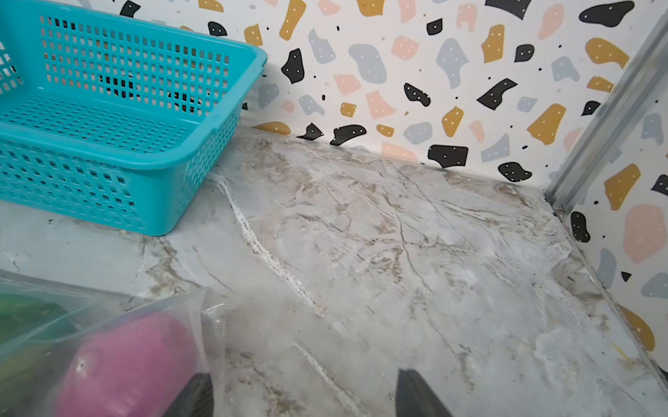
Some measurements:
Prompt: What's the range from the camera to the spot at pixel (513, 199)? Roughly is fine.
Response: 47cm

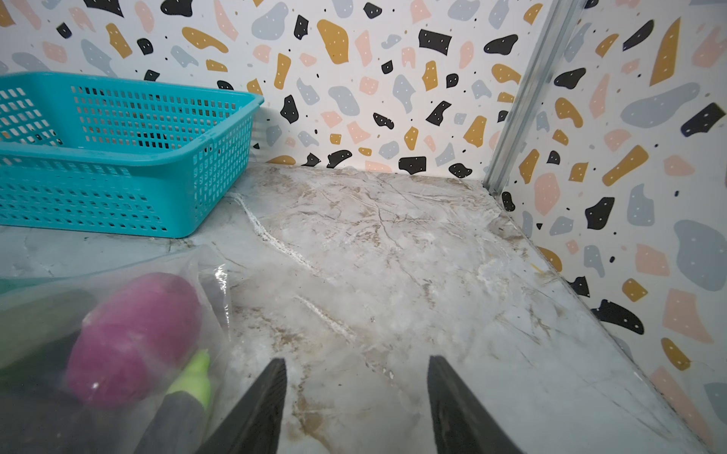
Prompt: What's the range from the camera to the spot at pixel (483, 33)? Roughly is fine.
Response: 40cm

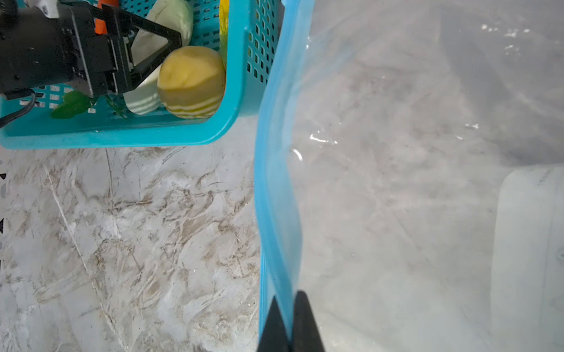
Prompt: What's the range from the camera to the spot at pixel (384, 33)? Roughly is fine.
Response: 22cm

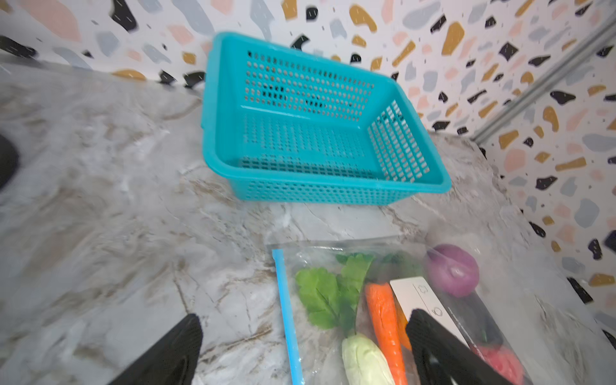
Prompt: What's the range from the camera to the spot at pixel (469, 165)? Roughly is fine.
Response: 58cm

